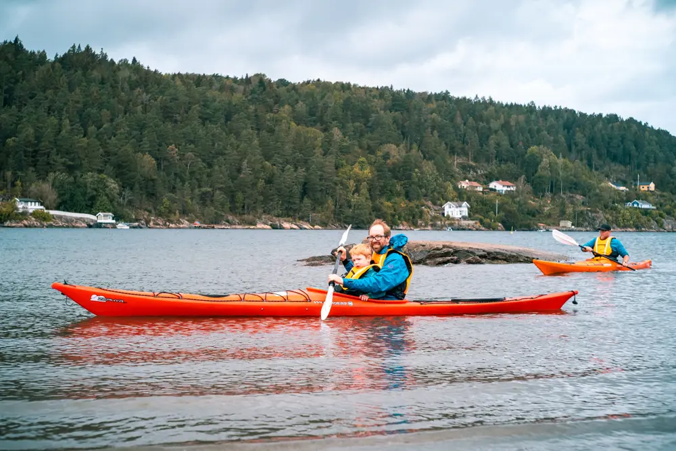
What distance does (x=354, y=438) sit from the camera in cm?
562

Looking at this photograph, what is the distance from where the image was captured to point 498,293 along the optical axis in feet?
61.5

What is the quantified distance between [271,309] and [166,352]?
3.50 meters

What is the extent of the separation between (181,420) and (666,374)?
6131 mm

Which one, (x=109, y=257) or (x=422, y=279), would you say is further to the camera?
(x=109, y=257)

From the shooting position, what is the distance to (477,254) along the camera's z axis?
3206cm

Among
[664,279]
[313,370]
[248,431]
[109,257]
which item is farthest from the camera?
[109,257]

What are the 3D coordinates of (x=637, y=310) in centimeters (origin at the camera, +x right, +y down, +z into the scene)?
(694, 196, 1488)

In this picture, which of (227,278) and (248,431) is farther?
(227,278)

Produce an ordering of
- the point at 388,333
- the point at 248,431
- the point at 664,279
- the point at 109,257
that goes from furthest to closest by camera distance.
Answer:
the point at 109,257 → the point at 664,279 → the point at 388,333 → the point at 248,431

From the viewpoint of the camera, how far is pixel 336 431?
5805 mm

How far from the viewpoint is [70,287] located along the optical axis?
39.3 feet

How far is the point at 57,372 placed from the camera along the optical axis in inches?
312

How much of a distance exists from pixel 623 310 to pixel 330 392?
33.2ft

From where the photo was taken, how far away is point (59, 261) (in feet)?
101

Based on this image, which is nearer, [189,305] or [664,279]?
[189,305]

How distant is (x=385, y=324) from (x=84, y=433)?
734cm

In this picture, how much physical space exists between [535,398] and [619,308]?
9.28 metres

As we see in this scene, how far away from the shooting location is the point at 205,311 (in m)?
12.6

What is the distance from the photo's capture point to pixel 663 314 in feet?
46.4

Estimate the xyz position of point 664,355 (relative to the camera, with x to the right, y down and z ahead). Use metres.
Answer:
(4.84, 1.92, 9.53)

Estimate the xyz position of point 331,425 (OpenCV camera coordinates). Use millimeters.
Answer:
(-60, 1863, 5984)

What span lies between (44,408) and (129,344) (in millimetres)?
3608
